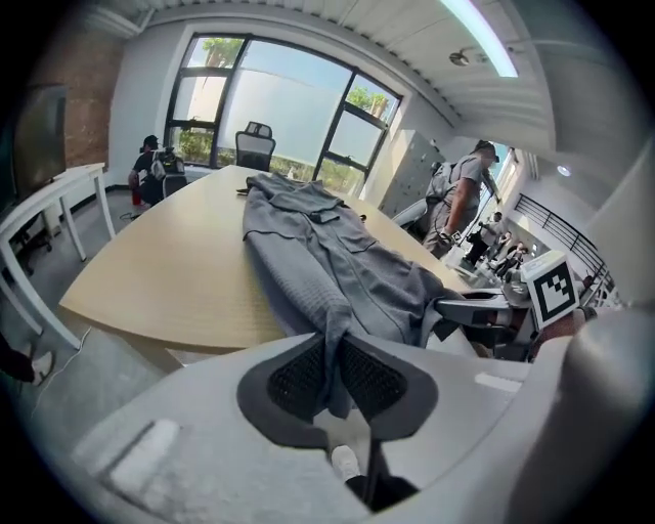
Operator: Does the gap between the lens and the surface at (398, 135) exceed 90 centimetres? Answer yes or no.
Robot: yes
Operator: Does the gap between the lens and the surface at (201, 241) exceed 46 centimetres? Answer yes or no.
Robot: no
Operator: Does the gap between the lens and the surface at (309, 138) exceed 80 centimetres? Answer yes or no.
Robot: yes
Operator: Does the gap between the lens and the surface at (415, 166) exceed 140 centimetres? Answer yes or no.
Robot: yes
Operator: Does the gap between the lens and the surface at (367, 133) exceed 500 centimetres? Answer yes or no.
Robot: no
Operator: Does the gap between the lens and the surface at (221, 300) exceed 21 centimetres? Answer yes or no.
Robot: no
